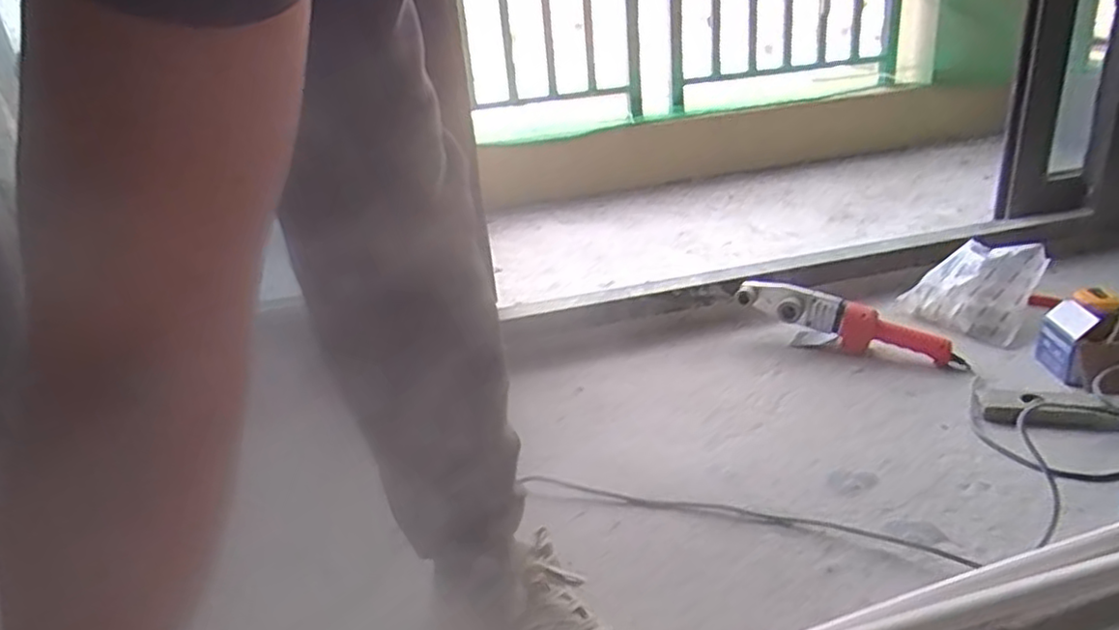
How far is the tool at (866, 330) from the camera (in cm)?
115.9
